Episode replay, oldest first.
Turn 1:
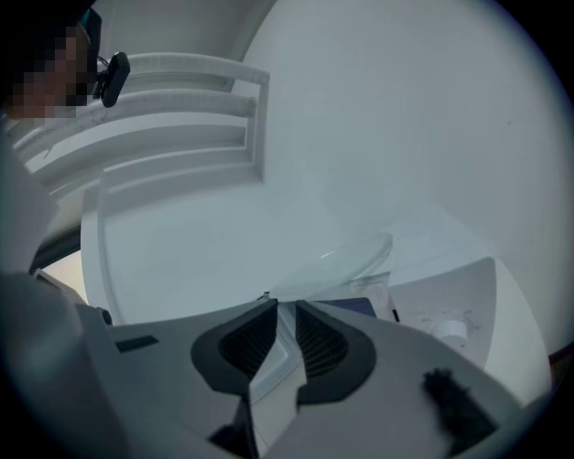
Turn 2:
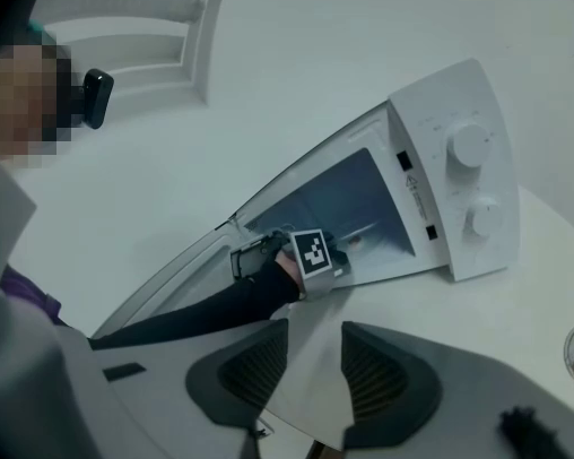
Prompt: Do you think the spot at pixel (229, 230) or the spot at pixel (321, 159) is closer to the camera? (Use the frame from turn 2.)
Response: spot at pixel (321, 159)

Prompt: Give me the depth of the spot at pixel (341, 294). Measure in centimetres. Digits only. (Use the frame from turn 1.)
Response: 18.1

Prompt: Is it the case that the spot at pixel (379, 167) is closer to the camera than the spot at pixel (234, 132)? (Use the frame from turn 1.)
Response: yes

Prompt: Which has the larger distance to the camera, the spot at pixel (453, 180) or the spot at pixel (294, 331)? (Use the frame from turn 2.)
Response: spot at pixel (294, 331)

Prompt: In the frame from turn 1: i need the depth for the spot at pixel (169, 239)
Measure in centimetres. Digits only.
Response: 50.3

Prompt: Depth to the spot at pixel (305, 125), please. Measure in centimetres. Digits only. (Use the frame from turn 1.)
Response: 52.4

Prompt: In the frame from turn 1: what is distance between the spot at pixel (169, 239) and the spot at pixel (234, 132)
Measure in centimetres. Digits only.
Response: 84.6

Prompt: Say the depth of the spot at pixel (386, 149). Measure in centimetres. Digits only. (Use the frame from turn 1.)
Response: 33.1

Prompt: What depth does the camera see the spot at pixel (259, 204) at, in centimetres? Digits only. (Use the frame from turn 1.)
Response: 80.9

